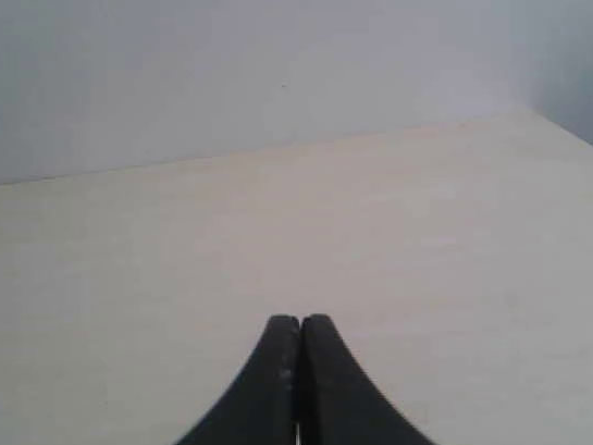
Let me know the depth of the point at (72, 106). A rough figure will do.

62 cm

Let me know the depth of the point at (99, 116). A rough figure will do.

63 cm

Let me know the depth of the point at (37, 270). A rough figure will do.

50 cm

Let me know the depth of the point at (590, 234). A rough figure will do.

47 cm

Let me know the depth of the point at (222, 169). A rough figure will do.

65 cm

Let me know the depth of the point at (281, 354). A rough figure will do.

10 cm

